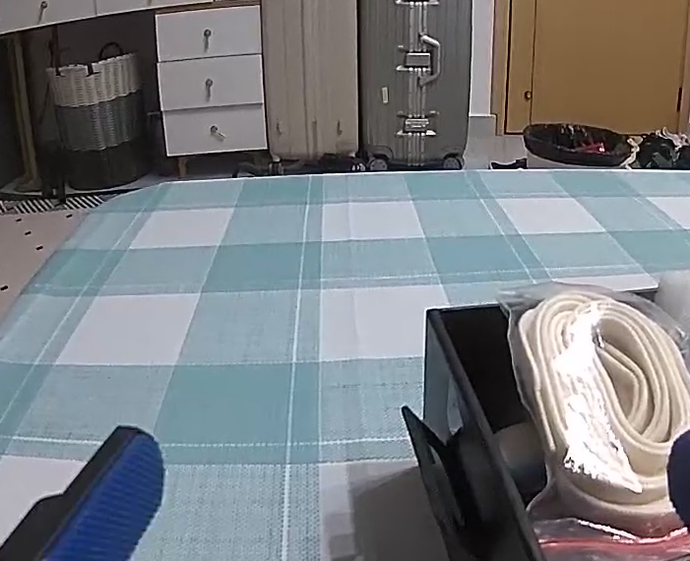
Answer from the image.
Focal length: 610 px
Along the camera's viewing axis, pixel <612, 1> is 2112 millimeters out.
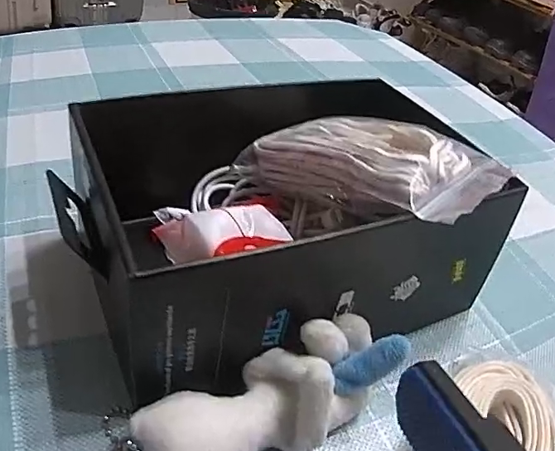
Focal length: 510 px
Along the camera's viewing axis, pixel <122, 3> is 1721 millimeters out.
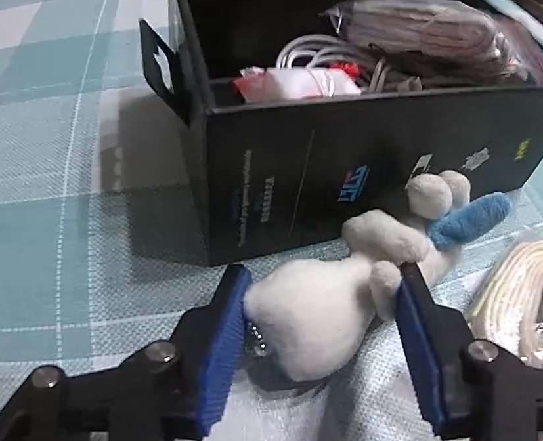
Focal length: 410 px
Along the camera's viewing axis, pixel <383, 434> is 120 millimeters out.
